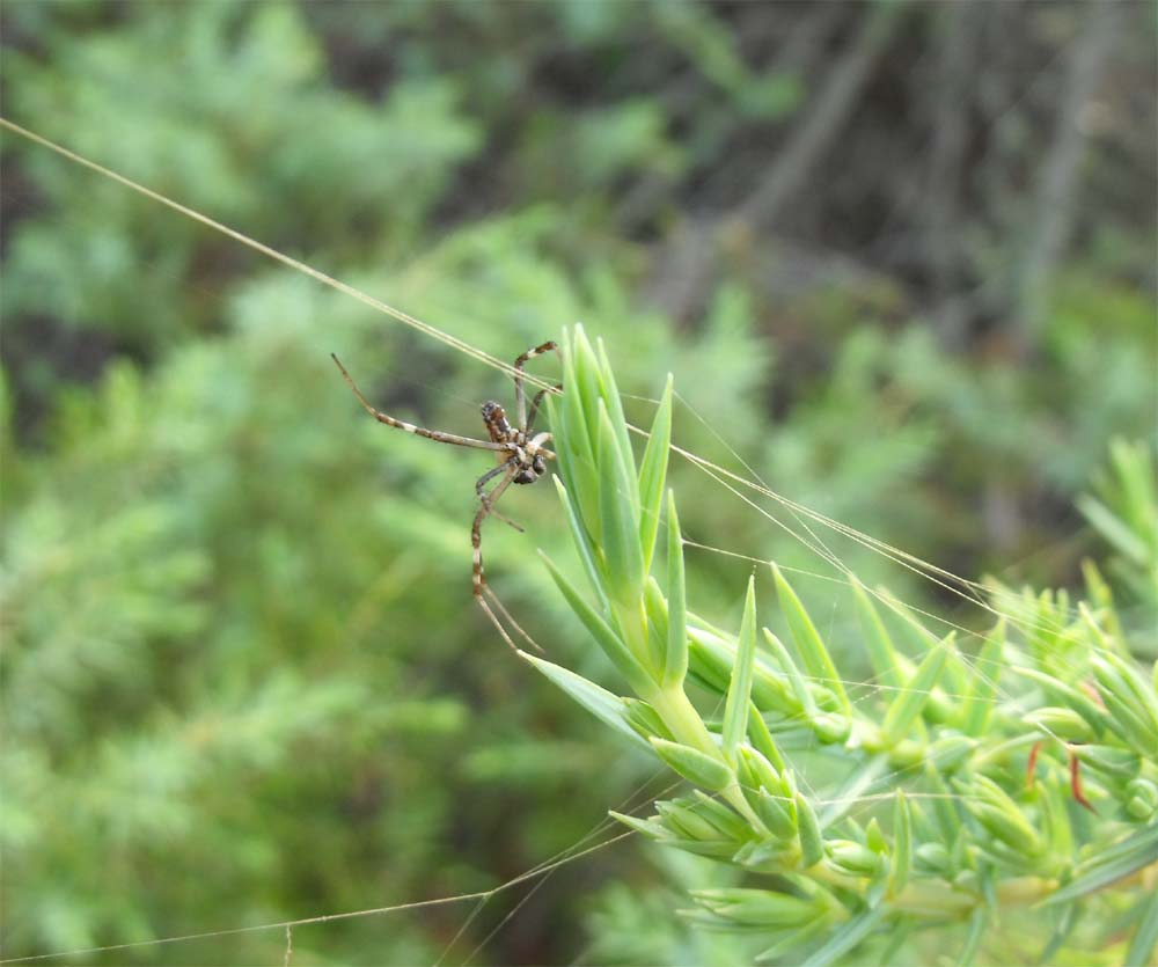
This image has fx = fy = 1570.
the pointed green leaf seen at (617,519) distance from lens:
10.2 centimeters.
the spot at (622,606) distance from lens:
10.4 centimeters.
the spot at (652,675) distance from lens:
10.5 centimeters.
the spot at (667,603) distance from lens:
10.6 centimeters.
the spot at (616,631) distance from lens:
10.5 centimeters.
point-to-point distance the pointed green leaf seen at (617,519)–the spot at (652,675):
1.1 centimeters.
